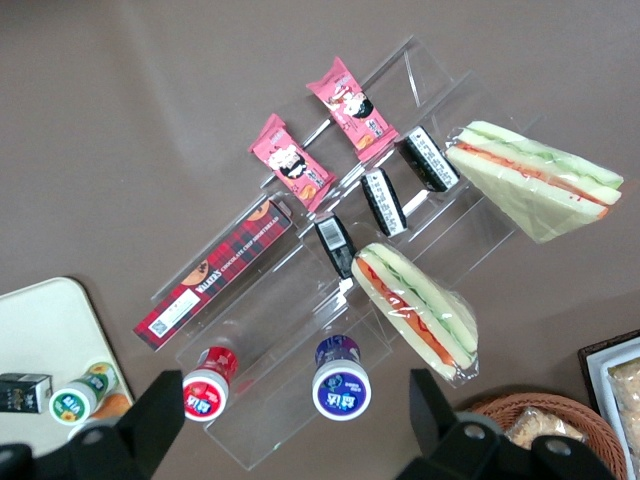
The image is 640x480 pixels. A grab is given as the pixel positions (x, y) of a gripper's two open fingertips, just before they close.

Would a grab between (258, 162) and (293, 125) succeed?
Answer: Yes

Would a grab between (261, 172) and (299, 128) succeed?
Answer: Yes

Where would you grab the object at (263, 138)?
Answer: [[266, 169], [301, 141]]

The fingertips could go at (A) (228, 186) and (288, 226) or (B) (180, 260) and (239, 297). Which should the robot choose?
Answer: B

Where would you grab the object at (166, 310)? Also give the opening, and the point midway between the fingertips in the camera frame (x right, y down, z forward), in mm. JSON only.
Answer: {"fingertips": [[199, 254], [233, 289]], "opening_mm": 62, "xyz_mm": [-137, 40, 489]}

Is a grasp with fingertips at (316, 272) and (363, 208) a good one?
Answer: No

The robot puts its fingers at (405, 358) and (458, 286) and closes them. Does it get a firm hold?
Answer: Yes

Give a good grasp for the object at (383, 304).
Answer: [[391, 340], [443, 278]]

